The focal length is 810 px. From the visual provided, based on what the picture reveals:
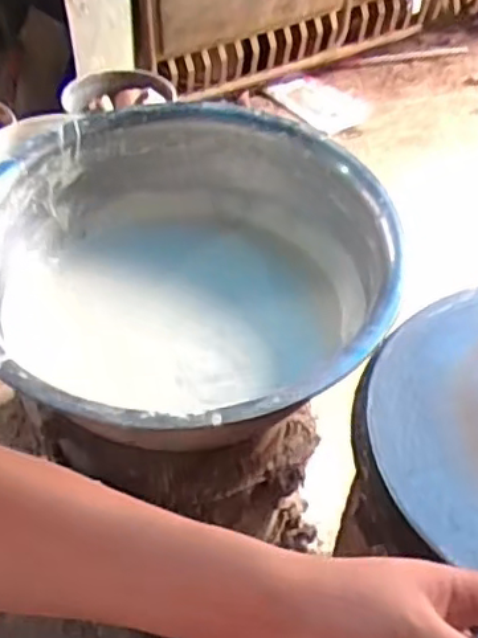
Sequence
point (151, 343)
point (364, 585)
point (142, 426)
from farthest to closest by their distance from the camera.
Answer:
point (151, 343) → point (142, 426) → point (364, 585)

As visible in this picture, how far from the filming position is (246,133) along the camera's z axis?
1243 mm

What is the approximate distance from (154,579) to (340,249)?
2.734 feet

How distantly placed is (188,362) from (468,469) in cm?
51.9

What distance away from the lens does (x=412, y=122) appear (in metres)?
2.79

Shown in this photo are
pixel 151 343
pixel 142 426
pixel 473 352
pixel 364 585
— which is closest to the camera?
pixel 364 585

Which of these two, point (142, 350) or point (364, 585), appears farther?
point (142, 350)

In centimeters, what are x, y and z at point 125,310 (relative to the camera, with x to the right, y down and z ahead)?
(-16.5, -1.2, 117.4)

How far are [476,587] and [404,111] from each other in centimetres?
260.2

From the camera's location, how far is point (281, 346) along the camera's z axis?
1105 mm

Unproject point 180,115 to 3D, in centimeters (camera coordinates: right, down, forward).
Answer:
(-9.0, -31.2, 126.4)

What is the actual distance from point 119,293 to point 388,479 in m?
0.66

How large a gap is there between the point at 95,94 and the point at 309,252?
5.280ft

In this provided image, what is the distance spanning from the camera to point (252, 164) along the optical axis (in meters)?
1.26

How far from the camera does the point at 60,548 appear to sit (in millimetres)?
387

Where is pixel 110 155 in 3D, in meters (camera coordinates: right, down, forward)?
(-0.198, -0.252, 1.264)

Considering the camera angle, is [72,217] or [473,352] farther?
[72,217]

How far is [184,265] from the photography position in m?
1.25

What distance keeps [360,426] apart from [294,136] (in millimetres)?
627

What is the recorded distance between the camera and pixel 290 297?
1173 mm

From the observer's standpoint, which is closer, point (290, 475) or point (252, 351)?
point (252, 351)

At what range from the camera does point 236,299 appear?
1.20m

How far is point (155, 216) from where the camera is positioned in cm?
131.0
